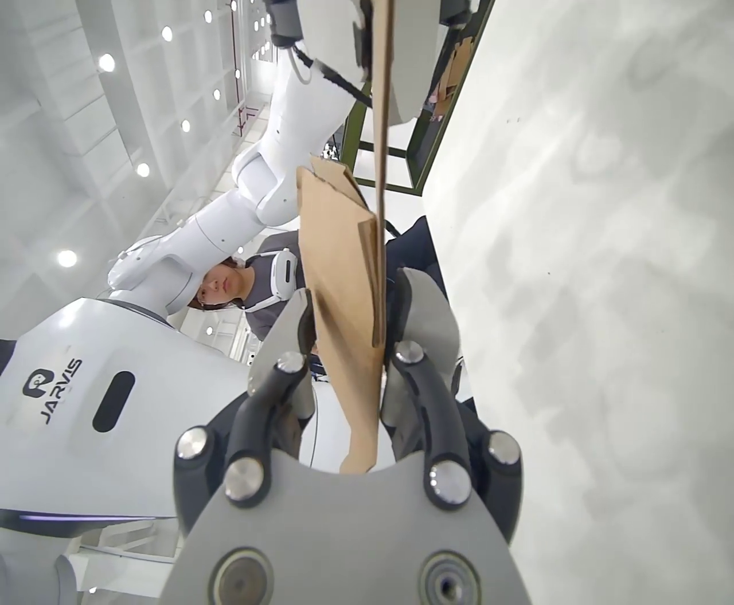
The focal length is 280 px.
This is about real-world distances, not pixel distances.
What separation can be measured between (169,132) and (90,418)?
6.17m

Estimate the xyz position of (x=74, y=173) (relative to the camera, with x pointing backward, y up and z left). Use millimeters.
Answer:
(-3577, 1584, 4012)

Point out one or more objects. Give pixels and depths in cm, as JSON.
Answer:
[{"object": "carton", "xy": [338, 258], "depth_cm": 10.7}]

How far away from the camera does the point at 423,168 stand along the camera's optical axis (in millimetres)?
1019

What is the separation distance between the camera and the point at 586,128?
0.23 meters

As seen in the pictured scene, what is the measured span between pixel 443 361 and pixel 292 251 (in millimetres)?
921

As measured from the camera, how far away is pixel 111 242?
408.8cm

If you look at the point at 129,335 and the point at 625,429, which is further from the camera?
the point at 129,335

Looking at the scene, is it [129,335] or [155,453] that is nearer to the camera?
[155,453]

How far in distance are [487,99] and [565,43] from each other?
0.477 ft

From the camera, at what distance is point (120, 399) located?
0.996 ft

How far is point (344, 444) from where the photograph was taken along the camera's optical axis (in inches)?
16.14

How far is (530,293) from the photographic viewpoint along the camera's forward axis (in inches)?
11.07

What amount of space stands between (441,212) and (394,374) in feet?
1.62

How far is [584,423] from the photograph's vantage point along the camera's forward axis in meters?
0.20

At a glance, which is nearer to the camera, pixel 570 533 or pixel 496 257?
pixel 570 533

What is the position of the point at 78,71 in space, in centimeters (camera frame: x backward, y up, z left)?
(-317.0, 280.4, 366.9)

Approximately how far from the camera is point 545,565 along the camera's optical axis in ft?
0.69
